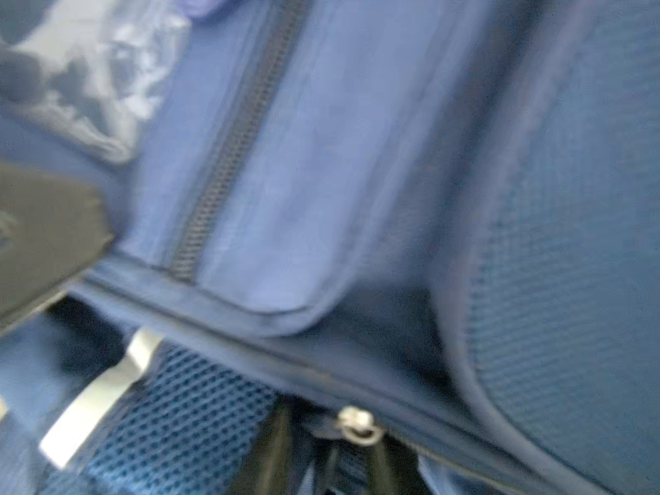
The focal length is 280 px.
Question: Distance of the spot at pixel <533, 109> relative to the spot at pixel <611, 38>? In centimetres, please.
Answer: ~2 cm.

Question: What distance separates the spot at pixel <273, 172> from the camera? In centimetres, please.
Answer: ~7 cm.

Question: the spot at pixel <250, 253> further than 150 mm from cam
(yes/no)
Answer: No.

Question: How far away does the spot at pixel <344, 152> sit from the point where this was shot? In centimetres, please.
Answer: ~6 cm.

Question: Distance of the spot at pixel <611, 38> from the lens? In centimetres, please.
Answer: ~5 cm.

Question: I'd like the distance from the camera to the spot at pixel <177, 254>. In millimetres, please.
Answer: ~71 mm.

